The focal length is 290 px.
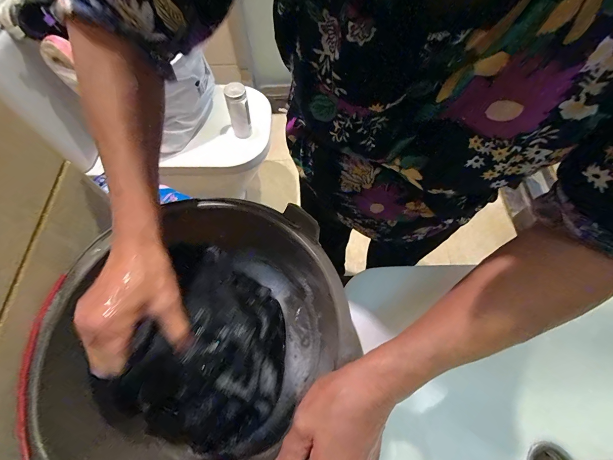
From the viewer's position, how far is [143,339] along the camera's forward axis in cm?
22.9

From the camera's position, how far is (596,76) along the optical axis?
0.523 feet

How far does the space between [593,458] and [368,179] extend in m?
0.455

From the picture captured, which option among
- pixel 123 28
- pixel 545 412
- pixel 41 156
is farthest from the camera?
pixel 41 156

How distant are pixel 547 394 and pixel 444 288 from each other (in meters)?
0.254

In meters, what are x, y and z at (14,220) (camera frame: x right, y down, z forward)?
(-0.761, -0.026, 0.769)

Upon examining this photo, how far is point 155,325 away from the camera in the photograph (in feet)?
0.771

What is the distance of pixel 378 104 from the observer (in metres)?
0.226

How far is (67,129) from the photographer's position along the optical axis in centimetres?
80.1

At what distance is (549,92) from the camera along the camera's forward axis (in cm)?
16.9

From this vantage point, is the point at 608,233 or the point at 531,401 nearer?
the point at 608,233

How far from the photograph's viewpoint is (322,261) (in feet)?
0.959

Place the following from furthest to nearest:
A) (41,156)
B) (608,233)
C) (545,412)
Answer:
(41,156) → (545,412) → (608,233)

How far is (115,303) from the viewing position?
22.4 centimetres

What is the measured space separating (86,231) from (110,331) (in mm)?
177

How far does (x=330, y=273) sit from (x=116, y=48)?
255 millimetres

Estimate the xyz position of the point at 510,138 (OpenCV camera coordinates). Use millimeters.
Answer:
(138, -62, 200)

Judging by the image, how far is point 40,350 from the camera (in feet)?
0.842

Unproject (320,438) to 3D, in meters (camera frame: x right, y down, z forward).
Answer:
(0.010, 0.144, 0.203)

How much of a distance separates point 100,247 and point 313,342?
10.24 inches

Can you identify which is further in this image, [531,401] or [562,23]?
[531,401]

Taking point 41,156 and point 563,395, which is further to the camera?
point 41,156

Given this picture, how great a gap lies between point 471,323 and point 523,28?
7.30 inches
